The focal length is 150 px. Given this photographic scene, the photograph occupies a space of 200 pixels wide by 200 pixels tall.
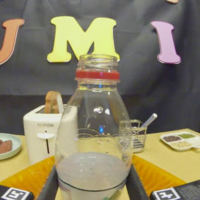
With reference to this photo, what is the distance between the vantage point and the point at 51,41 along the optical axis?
645 millimetres

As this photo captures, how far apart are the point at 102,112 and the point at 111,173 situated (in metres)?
0.051

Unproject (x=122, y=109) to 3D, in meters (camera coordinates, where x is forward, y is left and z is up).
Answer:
(0.106, -0.016, -0.008)

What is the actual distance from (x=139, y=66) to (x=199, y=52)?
497mm

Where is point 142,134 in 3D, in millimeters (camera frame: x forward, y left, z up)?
(448, -133, -122)

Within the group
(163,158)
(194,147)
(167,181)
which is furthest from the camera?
(194,147)

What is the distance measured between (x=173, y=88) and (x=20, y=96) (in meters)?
0.766

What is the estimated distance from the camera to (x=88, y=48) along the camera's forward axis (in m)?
0.675

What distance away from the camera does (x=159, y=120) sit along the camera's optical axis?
74.3 centimetres

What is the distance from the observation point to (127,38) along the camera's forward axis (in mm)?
710

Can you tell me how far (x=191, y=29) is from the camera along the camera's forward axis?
0.786 m

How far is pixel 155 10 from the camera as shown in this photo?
29.33 inches

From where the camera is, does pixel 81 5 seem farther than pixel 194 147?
Yes

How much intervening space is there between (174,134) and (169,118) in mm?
222

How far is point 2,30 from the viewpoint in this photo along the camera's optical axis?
0.596 metres

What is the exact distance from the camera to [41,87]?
0.633 m
